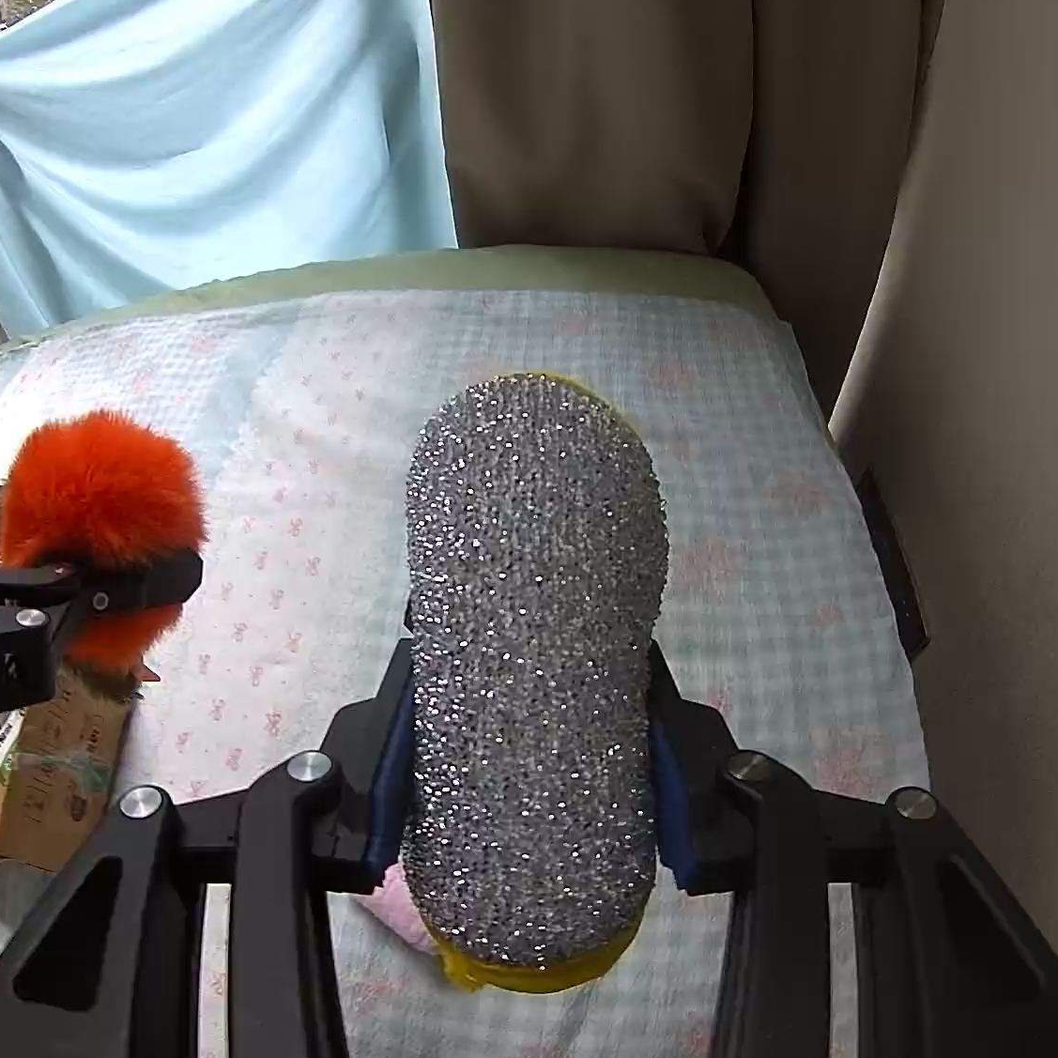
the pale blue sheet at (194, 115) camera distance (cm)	68.3
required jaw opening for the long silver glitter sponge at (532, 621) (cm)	4.0
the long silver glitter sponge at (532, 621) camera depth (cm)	9.4
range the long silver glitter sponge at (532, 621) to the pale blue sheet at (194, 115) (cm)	105.9
